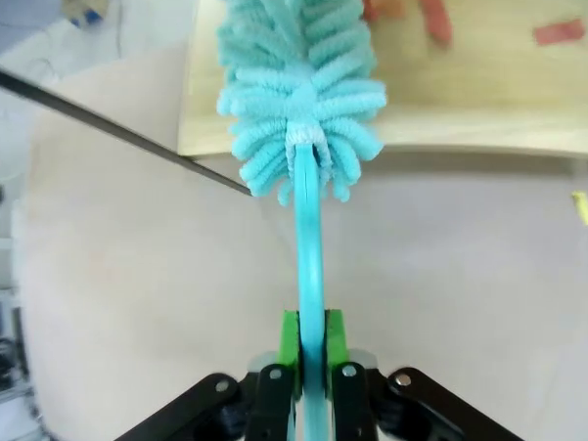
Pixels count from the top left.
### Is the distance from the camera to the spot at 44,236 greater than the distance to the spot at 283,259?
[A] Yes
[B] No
A

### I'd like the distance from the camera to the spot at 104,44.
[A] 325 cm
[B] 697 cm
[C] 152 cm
C

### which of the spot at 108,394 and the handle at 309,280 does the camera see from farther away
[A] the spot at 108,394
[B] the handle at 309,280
A

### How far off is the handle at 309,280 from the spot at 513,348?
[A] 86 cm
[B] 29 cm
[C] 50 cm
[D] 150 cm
B

